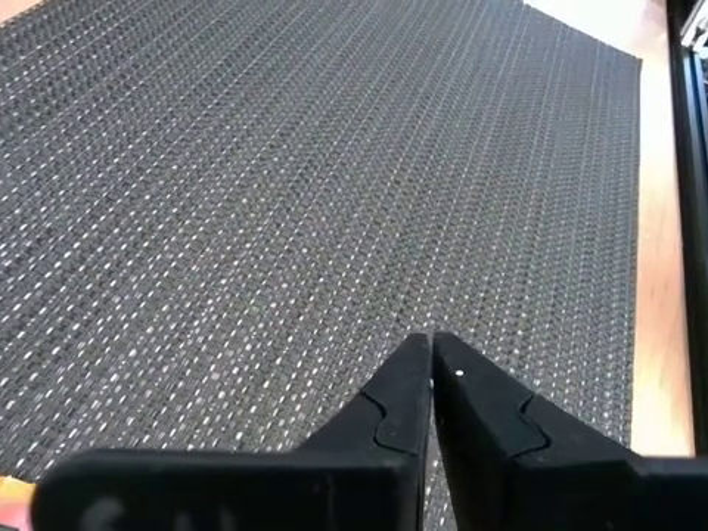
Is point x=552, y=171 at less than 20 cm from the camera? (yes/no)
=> no
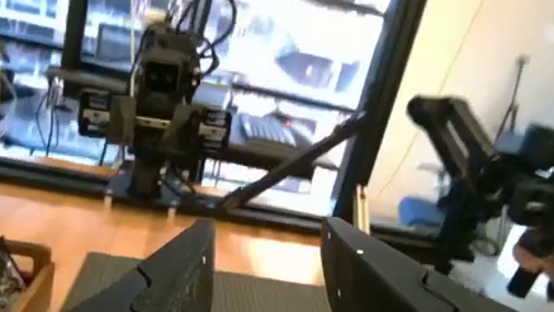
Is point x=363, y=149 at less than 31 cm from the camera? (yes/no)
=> no
